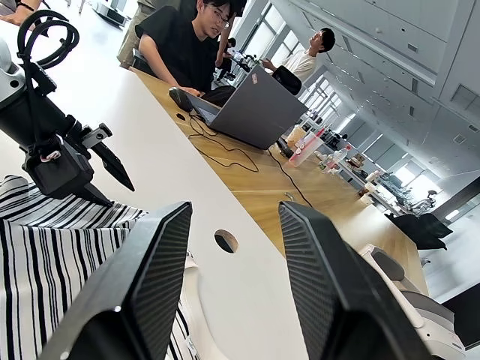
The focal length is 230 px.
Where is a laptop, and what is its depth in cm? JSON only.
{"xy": [262, 109], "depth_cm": 75.0}
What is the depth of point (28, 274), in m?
0.188
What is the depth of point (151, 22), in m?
1.013
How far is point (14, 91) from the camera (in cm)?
18.3
